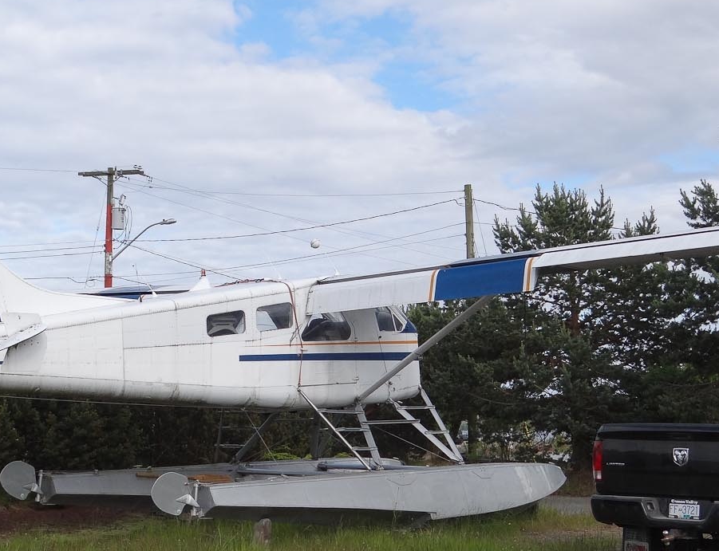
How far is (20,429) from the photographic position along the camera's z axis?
53.5ft

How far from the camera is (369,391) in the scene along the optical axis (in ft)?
47.4

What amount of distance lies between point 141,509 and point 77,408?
370 centimetres

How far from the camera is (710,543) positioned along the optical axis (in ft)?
29.2

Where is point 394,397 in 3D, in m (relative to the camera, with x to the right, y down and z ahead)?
(0.50, 1.76, 15.00)

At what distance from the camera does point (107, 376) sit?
1151 centimetres

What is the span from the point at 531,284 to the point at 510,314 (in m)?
8.74

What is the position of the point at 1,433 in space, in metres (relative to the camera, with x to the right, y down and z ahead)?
(-5.34, 2.36, 15.48)

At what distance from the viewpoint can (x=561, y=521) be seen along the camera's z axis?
1415cm

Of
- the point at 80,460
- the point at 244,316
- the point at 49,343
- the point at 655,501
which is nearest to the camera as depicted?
the point at 655,501

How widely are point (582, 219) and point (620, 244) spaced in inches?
379

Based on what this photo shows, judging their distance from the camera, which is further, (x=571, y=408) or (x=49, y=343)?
(x=571, y=408)

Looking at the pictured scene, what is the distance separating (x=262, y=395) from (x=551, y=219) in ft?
33.2

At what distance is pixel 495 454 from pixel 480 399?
6.73 ft

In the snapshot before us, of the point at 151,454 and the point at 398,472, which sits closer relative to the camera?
the point at 398,472

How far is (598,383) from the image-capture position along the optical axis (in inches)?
769

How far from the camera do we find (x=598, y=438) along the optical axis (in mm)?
9316

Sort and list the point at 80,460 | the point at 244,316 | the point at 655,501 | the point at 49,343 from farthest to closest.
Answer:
the point at 80,460
the point at 244,316
the point at 49,343
the point at 655,501

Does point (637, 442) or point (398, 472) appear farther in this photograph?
point (398, 472)

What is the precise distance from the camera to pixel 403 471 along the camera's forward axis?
1285 cm

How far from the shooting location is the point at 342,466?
47.1 ft

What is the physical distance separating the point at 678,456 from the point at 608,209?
46.5 ft

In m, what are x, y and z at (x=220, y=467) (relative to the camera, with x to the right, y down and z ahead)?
(-1.93, 2.67, 14.41)
